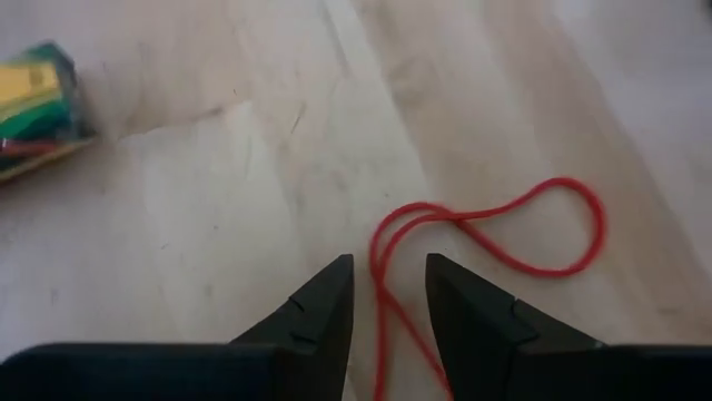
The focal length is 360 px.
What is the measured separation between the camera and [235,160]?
0.117m

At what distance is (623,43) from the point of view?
0.138 m

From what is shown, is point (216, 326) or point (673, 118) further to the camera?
point (673, 118)

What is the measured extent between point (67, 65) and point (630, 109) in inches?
7.55

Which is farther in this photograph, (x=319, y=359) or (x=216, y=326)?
(x=216, y=326)

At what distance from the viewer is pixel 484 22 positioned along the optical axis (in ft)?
0.443

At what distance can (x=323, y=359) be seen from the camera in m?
0.059

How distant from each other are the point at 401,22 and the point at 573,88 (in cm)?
6.8

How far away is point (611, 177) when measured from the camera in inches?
4.95

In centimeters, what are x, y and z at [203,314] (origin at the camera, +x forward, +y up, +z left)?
(10.6, -3.3, 4.6)

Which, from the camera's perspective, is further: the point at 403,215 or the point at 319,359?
the point at 403,215

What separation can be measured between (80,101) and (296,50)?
2.86 inches

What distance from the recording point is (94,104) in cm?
11.7

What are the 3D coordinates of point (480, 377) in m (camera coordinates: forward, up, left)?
(0.071, -0.034, -0.024)

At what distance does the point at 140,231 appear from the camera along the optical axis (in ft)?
0.359

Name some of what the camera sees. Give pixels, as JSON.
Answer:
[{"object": "red rubber band", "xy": [534, 241]}]

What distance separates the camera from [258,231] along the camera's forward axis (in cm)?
11.2

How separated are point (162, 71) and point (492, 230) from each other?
0.122 m
